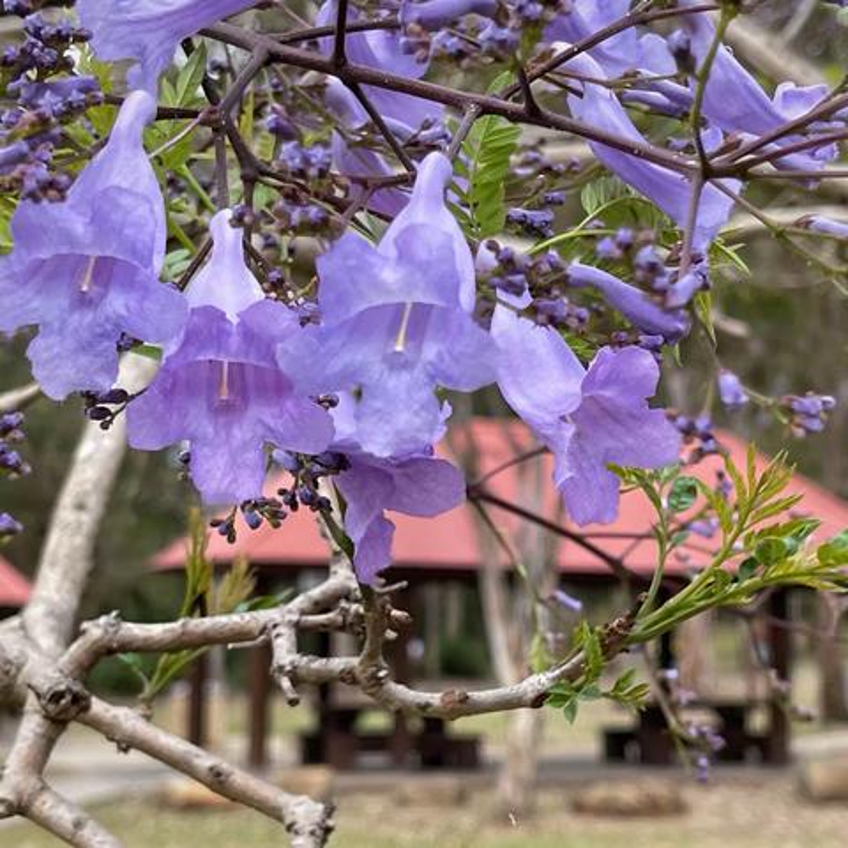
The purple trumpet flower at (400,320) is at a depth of 37.0 cm.
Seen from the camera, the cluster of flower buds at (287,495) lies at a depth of 40.7 cm.
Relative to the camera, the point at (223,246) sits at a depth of 38.5 cm.
